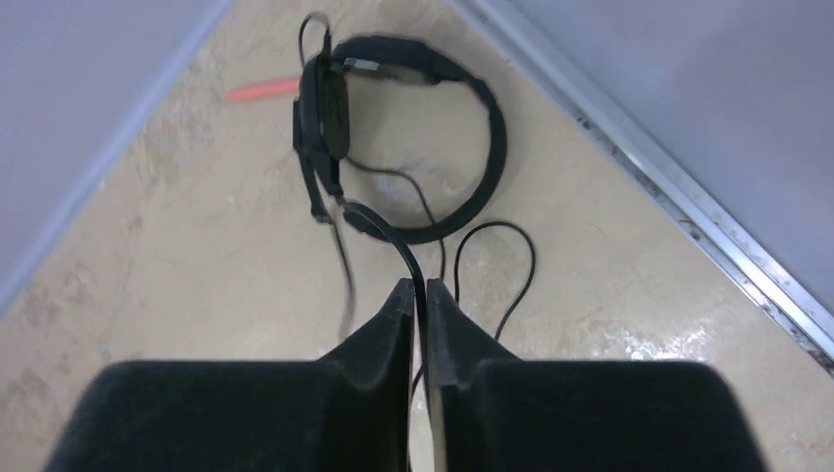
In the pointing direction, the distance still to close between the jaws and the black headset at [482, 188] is 17 centimetres.
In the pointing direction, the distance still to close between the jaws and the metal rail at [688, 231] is 13 centimetres.
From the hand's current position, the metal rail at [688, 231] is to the right.
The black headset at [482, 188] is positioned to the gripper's right.
